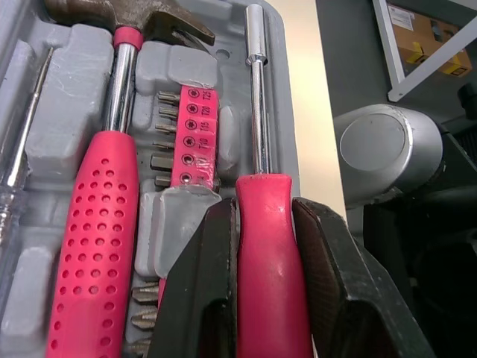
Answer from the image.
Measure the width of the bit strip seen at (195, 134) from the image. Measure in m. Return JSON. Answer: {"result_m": 0.016}
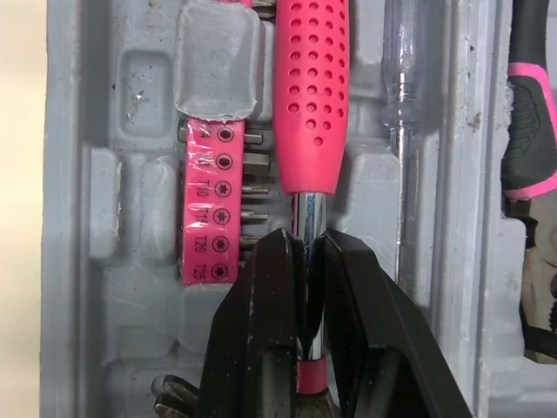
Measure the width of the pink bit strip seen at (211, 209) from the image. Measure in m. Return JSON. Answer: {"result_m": 0.016}
